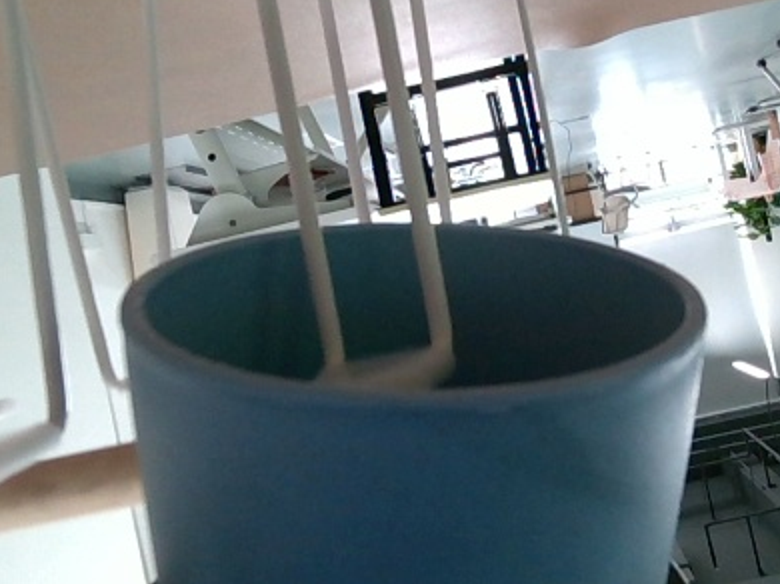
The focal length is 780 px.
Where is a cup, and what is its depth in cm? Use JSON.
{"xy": [451, 549], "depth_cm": 7.4}
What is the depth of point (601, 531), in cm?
8.0
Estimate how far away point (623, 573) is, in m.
0.09
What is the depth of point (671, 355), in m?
0.08
